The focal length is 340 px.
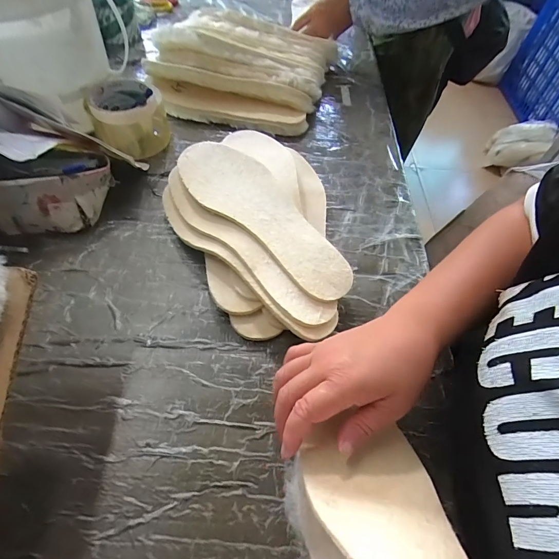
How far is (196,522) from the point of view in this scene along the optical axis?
277 millimetres

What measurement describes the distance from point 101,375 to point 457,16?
2.480 feet

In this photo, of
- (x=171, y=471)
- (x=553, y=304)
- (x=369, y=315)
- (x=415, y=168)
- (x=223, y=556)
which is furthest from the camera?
(x=415, y=168)

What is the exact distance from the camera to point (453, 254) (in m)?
0.343

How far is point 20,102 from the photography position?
392mm

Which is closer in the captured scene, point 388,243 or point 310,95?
point 388,243

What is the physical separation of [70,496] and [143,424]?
0.073m

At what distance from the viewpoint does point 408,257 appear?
42.7 centimetres

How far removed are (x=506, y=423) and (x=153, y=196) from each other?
44.8 centimetres

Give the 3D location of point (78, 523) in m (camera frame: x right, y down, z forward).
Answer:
(-0.159, 0.193, 0.272)

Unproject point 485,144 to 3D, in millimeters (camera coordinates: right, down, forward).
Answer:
(1126, -741, 1885)

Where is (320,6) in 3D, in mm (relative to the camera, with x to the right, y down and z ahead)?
(75, -499, 630)

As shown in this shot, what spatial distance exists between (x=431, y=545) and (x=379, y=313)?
212 millimetres

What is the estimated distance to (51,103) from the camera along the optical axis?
1.322 ft

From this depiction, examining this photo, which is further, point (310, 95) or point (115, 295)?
point (310, 95)

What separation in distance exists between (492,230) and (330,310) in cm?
17.8

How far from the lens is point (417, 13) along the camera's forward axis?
0.574 metres

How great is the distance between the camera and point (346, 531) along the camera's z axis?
21.4 cm

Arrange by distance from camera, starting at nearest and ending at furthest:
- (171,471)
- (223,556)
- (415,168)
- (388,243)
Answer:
(223,556)
(171,471)
(388,243)
(415,168)

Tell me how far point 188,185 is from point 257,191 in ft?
0.277

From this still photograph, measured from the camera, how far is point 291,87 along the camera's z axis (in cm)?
53.1

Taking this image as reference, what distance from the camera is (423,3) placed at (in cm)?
55.5

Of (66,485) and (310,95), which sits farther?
(310,95)
